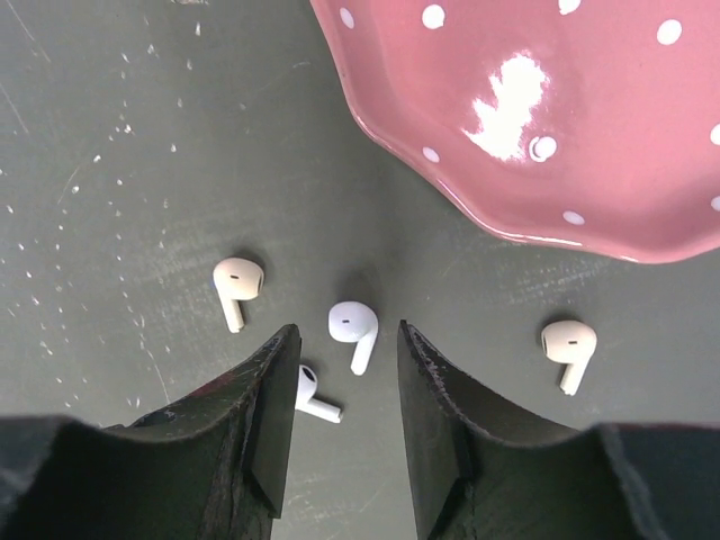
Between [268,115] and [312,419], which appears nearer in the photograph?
[268,115]

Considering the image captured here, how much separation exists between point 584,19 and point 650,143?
0.138ft

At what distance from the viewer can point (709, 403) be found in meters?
0.168

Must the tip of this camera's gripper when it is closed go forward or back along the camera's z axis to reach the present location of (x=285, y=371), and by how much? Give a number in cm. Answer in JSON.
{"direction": "back", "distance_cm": 3.6}

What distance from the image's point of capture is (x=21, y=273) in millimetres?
181

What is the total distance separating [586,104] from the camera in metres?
0.132

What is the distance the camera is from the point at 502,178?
0.139 m

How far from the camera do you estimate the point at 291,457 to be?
0.645 ft

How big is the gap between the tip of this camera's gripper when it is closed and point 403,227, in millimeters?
42

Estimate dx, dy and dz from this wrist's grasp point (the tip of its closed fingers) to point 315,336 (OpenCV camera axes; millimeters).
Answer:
(-14, 5, 27)

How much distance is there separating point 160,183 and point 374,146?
0.080 meters

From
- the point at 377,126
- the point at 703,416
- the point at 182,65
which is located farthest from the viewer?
the point at 703,416

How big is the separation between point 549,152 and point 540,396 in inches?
3.75

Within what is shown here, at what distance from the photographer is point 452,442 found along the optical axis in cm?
6.6

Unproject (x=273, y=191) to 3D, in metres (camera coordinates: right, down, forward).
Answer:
(-0.031, -0.030, 0.159)

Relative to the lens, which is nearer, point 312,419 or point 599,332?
point 599,332

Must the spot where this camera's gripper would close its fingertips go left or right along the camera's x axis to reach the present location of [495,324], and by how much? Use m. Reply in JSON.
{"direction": "right", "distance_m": 0.055}

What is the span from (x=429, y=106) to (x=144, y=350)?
150 millimetres

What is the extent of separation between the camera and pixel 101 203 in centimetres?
16.8

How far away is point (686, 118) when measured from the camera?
0.427 ft

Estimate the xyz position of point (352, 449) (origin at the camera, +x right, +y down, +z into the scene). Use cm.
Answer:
(-0.3, 7.7, 19.2)

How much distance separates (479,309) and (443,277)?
0.019 m

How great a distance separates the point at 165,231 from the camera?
16.9cm

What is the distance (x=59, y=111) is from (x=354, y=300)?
128mm

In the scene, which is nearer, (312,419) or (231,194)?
(231,194)

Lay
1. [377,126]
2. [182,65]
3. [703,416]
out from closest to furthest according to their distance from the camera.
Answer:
[377,126]
[182,65]
[703,416]

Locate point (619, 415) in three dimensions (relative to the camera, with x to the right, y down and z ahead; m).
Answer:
(0.103, 0.056, 0.173)
